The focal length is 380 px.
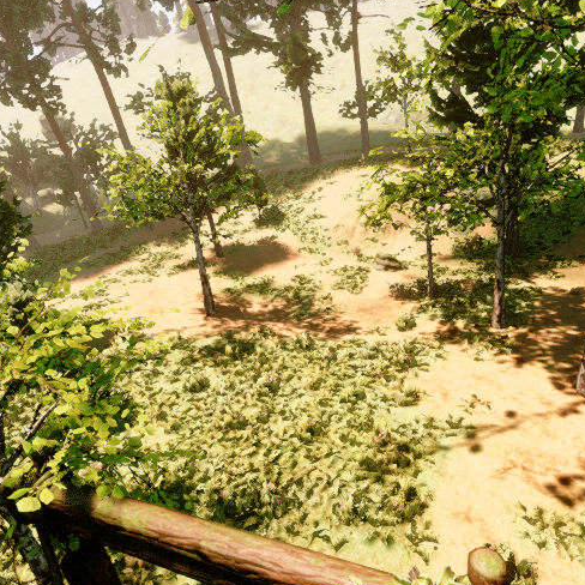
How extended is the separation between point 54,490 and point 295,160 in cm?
3758

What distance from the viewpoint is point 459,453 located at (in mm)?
6818

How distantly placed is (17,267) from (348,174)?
25756mm

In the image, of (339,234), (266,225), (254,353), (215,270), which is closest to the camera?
(254,353)

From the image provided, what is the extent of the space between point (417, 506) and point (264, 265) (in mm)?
15689

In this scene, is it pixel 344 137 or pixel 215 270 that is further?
pixel 344 137

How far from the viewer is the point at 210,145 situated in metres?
20.8

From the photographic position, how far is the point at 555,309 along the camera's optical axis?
11617mm

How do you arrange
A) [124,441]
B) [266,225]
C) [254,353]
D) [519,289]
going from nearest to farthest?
[124,441] → [254,353] → [519,289] → [266,225]

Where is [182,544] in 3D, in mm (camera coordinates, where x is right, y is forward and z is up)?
(-671, 2336, -1556)

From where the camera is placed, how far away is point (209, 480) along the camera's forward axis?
709 centimetres

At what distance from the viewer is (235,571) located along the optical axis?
2.16 metres

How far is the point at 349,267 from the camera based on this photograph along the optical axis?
18058 millimetres

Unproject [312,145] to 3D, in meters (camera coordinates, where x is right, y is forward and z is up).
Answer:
(1.77, 33.19, 12.36)

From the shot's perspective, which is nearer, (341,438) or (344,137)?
(341,438)

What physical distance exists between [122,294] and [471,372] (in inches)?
609

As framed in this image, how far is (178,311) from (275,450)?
176 inches

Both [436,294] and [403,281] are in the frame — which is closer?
[436,294]

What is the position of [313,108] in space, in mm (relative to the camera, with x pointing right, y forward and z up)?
(3058, 54301, 25236)

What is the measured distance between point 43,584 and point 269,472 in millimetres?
3539

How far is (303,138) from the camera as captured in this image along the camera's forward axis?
46.4 m

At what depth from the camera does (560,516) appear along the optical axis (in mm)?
5439

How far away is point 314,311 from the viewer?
50.1ft
